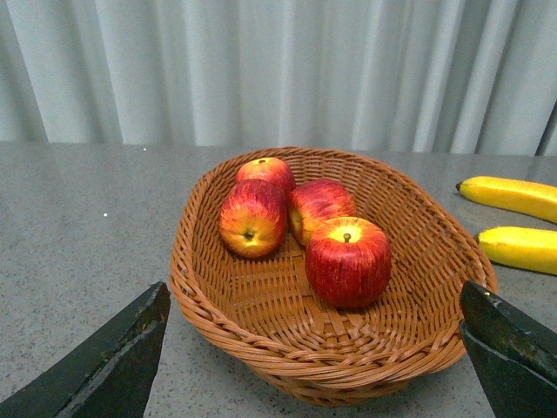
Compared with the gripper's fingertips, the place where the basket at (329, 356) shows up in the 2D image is lower.
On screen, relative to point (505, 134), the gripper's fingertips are lower.
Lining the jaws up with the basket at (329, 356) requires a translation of 0.018 metres to the right and 0.084 metres down.
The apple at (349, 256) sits 0.150 metres from the gripper's fingertips.
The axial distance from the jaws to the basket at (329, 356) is 0.041 metres.
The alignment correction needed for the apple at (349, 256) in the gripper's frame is 0.042 metres to the right and 0.079 metres down.
